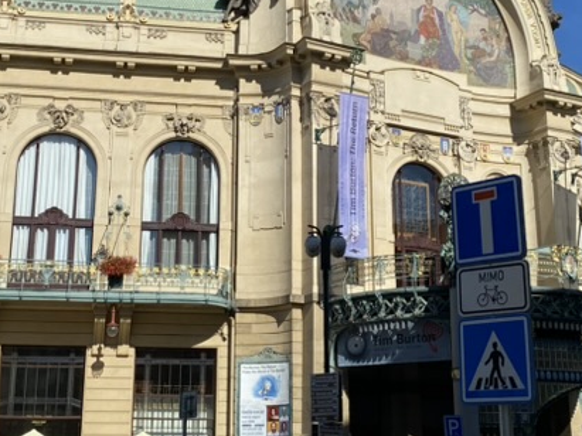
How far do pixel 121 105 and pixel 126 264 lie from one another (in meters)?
5.47

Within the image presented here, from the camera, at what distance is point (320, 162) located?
106ft

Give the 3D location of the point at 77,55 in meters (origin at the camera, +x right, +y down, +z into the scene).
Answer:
(-6.72, -5.11, 32.91)

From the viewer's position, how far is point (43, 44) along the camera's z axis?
32.8 m

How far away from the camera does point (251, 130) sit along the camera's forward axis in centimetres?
3378

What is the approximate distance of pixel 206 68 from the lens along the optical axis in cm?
3390

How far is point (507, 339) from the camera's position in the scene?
6.81 metres

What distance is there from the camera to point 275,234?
3259 centimetres

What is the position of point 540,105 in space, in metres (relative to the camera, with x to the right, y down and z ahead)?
(8.83, -4.01, 37.39)

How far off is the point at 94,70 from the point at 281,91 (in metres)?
5.99

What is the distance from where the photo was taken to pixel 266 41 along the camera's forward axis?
3417 cm

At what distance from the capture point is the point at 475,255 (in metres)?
7.12

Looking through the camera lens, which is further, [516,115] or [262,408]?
[516,115]

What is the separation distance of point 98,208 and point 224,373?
20.7 ft

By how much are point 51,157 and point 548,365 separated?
16.1 metres

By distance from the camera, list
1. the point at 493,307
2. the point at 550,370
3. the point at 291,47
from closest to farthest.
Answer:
the point at 493,307
the point at 550,370
the point at 291,47

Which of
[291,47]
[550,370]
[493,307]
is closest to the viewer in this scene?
[493,307]

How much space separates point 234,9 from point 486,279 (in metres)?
29.2

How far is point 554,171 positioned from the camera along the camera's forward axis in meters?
37.2

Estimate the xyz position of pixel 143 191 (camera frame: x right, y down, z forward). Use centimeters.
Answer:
(-463, -85, 3321)

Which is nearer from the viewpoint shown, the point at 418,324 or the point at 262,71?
the point at 418,324

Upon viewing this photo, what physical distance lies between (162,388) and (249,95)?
9603mm

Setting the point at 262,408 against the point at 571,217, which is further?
the point at 571,217
